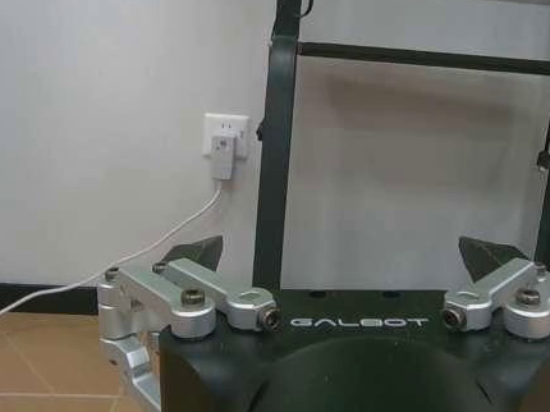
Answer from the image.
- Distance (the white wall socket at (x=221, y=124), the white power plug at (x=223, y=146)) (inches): 1.8
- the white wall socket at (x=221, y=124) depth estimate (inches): 38.1
